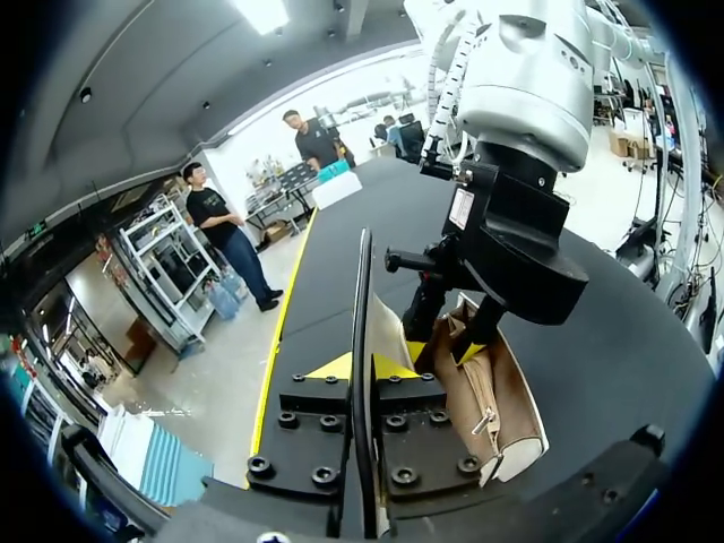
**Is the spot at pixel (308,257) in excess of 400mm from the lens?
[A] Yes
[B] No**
A

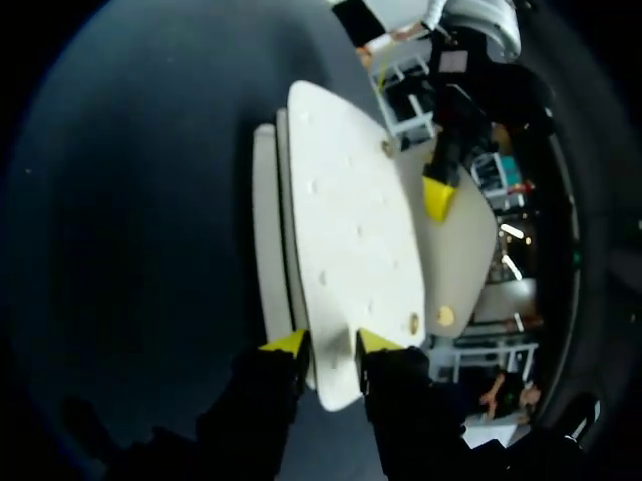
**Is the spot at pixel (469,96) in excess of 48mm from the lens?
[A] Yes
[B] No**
A

